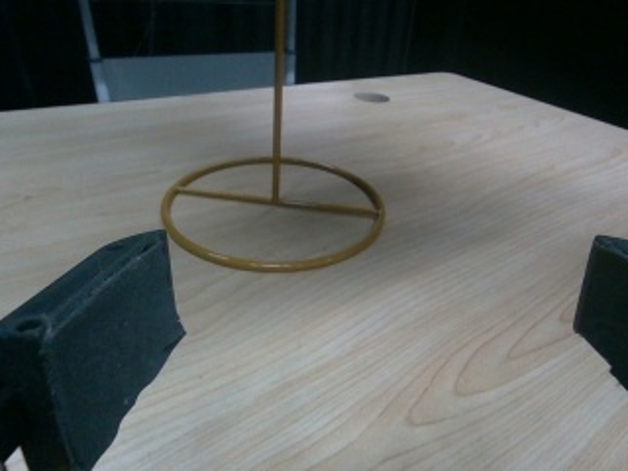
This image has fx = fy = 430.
Prompt: Depth estimate for the spot at [322, 417], please.
[A] 0.096 m
[B] 0.317 m
[C] 0.577 m
[D] 0.174 m
Response: [D] 0.174 m

Prompt: Taking the spot at [523, 358] as the reference, how far behind it is the spot at [181, 28] in depth?
[A] 1.131 m
[B] 1.617 m
[C] 0.553 m
[D] 0.791 m
Response: [B] 1.617 m

Prompt: Range to the spot at [85, 48]?
[A] 4.039 m
[B] 6.598 m
[C] 2.473 m
[D] 1.514 m
Response: [D] 1.514 m

Prompt: From the camera's point of view, how much farther is the spot at [136, 126] than the spot at [568, 263]?
[A] 0.766 m
[B] 0.353 m
[C] 0.163 m
Response: [C] 0.163 m

Prompt: I want to know how far the spot at [373, 57] is from the camera.
[A] 2.553 m
[B] 1.223 m
[C] 0.586 m
[D] 0.280 m
Response: [A] 2.553 m

